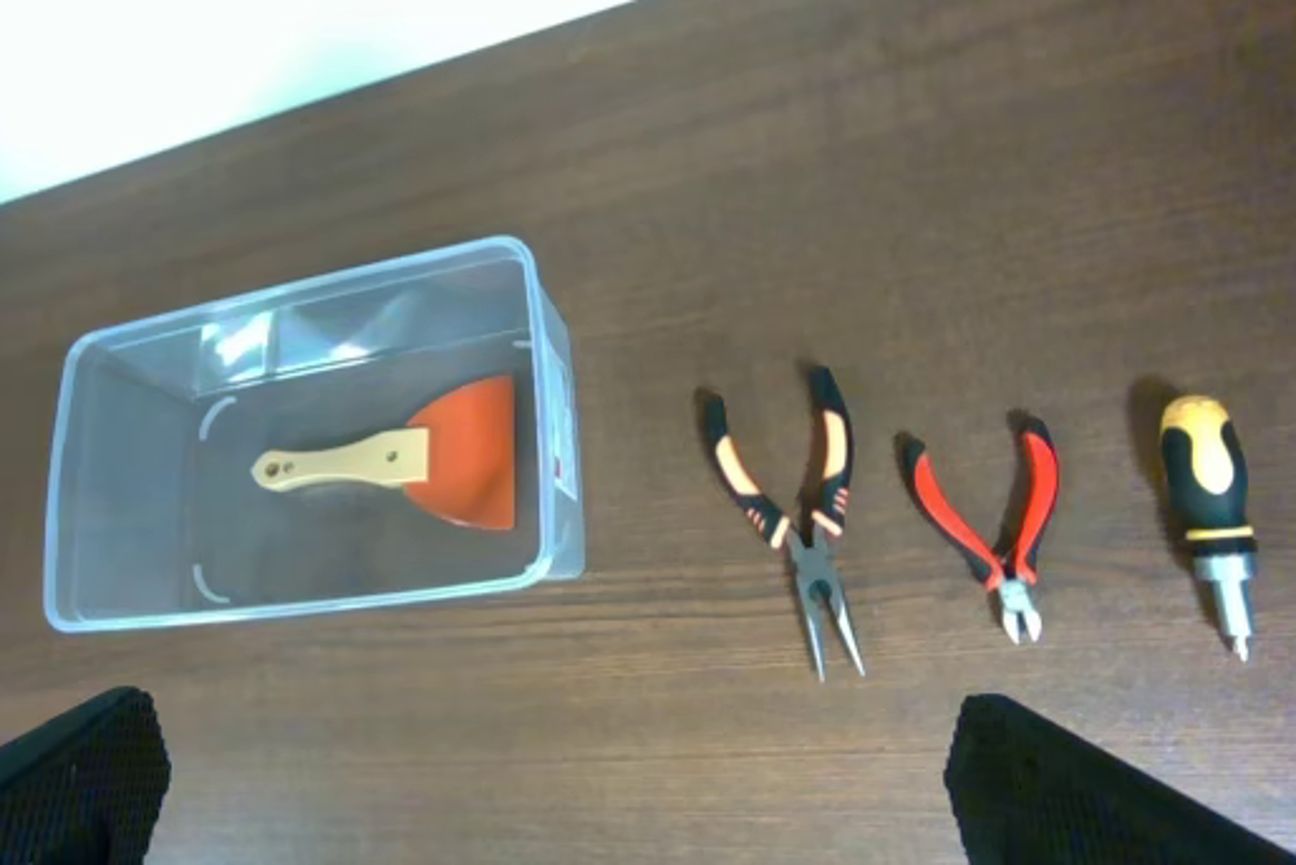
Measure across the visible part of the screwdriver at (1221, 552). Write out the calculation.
Physical size ≈ 12.1 cm
Edge pixels: (1192, 398), (1241, 658)
Size in pixels = √((1241 − 1192)² + (658 − 398)²) = 265 px
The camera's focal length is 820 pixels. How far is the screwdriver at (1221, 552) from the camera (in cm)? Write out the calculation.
Distance from the camera = focal length × physical size ÷ size in pixels = 820 × 12.1 ÷ 265 = 37.4 cm
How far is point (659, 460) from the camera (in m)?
0.482
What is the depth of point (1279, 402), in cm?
39.2
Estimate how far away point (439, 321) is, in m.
0.514
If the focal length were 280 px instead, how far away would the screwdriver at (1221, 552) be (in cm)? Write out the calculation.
Distance from the camera = focal length × physical size ÷ size in pixels = 280 × 12.1 ÷ 265 = 12.8 cm
